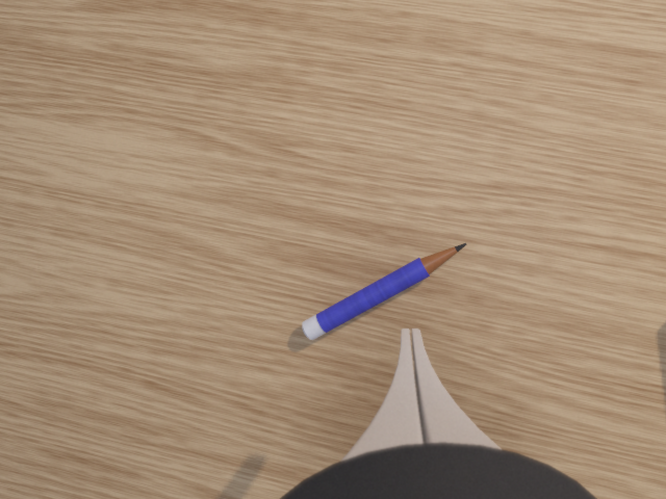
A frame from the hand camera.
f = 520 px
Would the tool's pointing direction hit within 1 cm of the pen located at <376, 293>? No.
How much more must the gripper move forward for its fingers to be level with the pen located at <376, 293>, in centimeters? 6.2
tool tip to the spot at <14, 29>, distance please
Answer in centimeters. 27.3
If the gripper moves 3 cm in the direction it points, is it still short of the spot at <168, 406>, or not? Yes.
